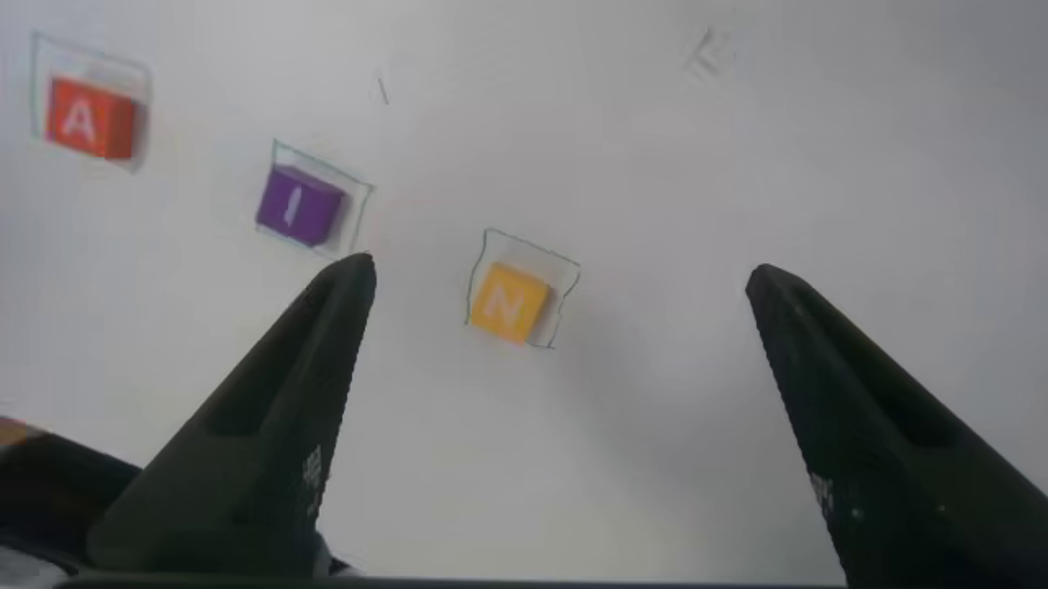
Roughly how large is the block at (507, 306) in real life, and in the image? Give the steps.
True span: about 3.1 cm
Edges: (496, 332), (522, 273)
Span in the image = sqrt((522 - 496)^2 + (332 - 273)^2) = 64 px
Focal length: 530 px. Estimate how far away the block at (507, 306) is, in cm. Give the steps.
Depth = focal length * true span / span in the image = 530 * 3.1 / 64 = 25.7 cm
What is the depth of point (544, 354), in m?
0.273
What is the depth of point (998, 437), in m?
0.270
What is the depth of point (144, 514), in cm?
6.6
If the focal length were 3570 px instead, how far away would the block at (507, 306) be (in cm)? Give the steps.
Depth = focal length * true span / span in the image = 3570 * 3.1 / 64 = 172.9 cm
